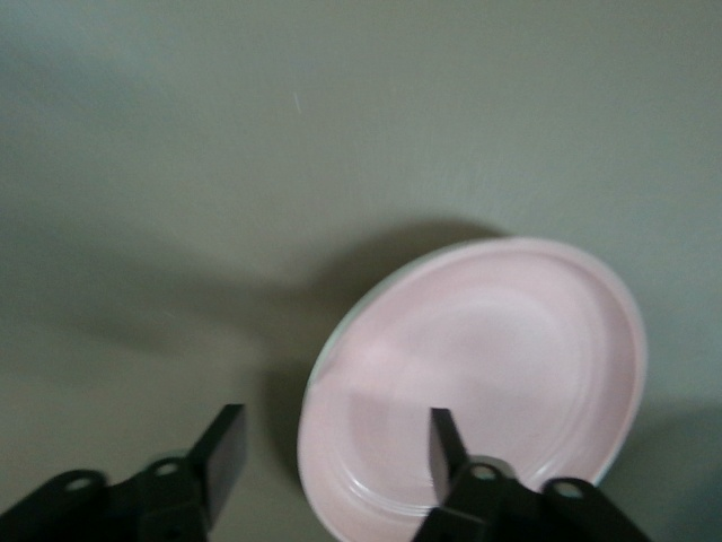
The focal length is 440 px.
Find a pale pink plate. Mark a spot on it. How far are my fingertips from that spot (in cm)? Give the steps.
Where the fingertips would meet: pixel (337, 441), depth ≈ 16.4 cm
Pale pink plate: pixel (496, 361), depth ≈ 24.1 cm
Ahead = object depth - fingertip depth = 24.1 - 16.4 = 7.7 cm
Right of the fingertips ≈ 8.3 cm
Down from the fingertips ≈ -1.5 cm
Distance = sqrt(ahead^2 + right^2 + down^2) = sqrt(7.7^2 + 8.3^2 + (-1.5)^2) = 11.4 cm
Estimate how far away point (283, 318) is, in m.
0.226
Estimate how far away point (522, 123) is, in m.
0.225
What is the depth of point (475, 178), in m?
0.228
